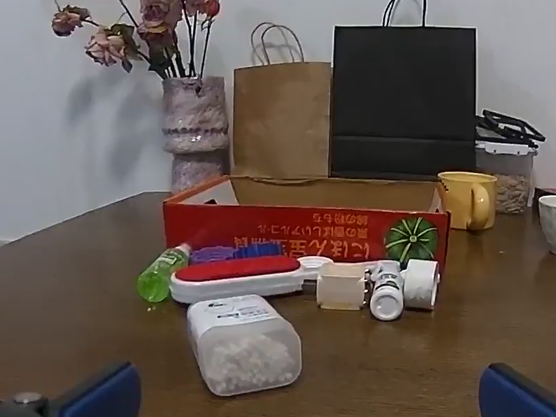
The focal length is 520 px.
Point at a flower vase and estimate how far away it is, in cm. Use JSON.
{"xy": [196, 116], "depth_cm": 96.3}
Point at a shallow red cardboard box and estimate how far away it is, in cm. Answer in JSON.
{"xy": [343, 220], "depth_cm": 57.0}
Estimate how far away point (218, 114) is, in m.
0.987
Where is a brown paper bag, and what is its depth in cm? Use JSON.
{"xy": [281, 100], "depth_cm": 97.6}
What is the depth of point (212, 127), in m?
0.981
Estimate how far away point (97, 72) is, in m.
1.115
